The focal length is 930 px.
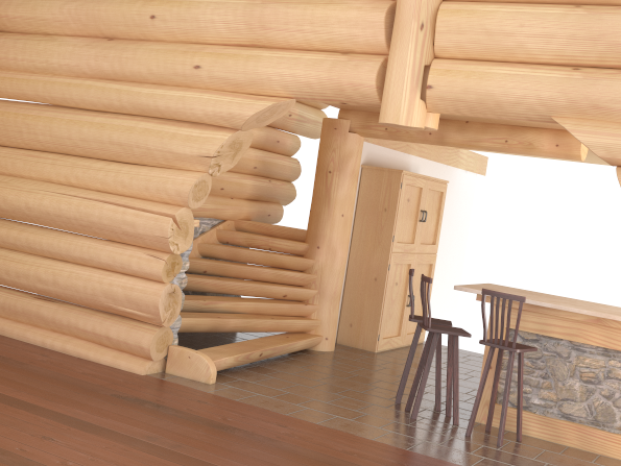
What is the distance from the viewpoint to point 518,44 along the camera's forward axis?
7.28 m

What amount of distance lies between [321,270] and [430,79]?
450 centimetres

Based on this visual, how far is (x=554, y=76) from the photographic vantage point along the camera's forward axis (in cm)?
713

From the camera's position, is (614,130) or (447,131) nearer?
(614,130)

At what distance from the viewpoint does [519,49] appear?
7.29m

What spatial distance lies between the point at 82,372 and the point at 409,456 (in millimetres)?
3074

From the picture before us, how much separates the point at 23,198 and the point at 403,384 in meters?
4.29

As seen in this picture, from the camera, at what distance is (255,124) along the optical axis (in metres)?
8.50

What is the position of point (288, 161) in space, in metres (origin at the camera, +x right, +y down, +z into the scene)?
(-0.31, -1.02, 13.03)

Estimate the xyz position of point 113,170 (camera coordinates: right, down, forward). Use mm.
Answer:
(-1973, -625, 9152)

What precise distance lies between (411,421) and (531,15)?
3.77 metres

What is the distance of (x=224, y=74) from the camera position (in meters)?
8.45

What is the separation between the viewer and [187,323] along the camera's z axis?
9.52 metres

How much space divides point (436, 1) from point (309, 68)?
4.04 feet

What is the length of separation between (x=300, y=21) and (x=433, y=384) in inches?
182

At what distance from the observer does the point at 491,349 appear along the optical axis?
27.6ft

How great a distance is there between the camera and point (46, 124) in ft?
31.0

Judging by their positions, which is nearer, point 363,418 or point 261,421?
point 261,421

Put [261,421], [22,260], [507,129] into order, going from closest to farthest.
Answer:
[261,421], [22,260], [507,129]

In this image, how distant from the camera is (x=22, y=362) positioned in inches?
333

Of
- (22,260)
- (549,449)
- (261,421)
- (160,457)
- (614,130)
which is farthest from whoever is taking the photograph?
(22,260)

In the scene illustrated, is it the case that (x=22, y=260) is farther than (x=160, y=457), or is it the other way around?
(x=22, y=260)

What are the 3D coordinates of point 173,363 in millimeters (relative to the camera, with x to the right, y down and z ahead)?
(-1322, 1259, 8941)
